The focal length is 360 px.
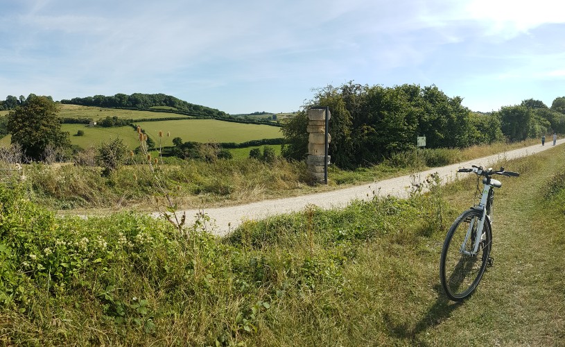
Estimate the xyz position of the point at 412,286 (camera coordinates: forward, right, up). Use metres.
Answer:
(4.13, 1.51, -1.32)

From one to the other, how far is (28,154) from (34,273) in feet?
62.2

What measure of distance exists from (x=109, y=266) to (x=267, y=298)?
4.98ft

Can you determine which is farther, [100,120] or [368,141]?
[100,120]

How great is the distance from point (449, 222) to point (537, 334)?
10.7ft

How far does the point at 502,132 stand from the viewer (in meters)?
41.5

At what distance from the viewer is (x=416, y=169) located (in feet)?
52.5

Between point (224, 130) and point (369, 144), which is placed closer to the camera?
point (369, 144)

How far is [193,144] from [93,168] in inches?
187

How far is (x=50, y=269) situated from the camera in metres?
2.97

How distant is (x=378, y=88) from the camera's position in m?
18.4

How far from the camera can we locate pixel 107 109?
34344 mm

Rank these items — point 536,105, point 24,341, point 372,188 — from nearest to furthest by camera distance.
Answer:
point 24,341 < point 372,188 < point 536,105

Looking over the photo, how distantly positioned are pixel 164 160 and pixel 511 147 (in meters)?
30.3

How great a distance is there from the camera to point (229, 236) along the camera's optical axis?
245 inches

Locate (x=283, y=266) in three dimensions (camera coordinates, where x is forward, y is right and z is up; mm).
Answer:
(3844, 7, -1001)

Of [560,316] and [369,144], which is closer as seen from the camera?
[560,316]

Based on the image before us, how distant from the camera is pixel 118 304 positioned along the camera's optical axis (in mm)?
2943

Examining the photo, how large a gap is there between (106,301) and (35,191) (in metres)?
7.83

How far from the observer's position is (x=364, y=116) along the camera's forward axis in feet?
59.2

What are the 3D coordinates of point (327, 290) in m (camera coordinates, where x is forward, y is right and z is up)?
(3.54, 0.45, -1.16)

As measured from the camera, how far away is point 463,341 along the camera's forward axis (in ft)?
10.5

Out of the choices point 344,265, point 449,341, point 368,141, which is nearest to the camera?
point 449,341
